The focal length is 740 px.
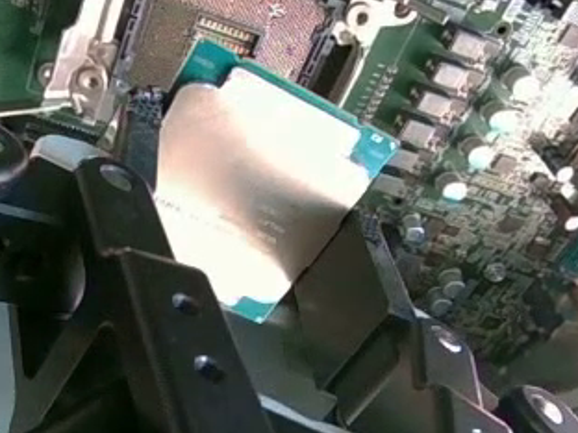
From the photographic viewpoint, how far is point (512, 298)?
298 millimetres

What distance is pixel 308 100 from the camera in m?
0.148

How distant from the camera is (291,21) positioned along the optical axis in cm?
22.3

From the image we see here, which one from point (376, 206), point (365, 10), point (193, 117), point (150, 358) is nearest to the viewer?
point (150, 358)

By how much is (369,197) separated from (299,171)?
115 millimetres

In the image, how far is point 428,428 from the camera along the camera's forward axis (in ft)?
0.332

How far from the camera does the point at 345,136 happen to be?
0.150m

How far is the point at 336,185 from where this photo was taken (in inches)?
6.08

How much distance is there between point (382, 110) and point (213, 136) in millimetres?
110

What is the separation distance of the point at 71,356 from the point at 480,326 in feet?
0.772

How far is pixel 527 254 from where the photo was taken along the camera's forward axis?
0.286m

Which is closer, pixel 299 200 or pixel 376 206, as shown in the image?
pixel 299 200

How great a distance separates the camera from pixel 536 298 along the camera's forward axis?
0.292 metres

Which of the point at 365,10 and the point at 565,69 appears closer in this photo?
the point at 365,10

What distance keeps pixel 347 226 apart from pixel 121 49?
10.4 centimetres

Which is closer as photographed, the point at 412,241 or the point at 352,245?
the point at 352,245

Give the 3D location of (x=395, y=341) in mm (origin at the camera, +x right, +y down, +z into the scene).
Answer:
(18, 22, 130)

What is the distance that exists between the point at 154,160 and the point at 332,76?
0.121 meters

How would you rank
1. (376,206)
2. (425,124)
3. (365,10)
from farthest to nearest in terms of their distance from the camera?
(376,206), (425,124), (365,10)

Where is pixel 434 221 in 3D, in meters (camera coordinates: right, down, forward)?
(0.051, 0.002, 0.272)

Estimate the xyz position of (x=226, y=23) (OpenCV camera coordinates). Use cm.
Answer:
(-1.9, -5.8, 22.1)

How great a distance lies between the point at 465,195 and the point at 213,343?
0.653 feet

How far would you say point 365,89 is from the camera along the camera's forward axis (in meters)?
0.240
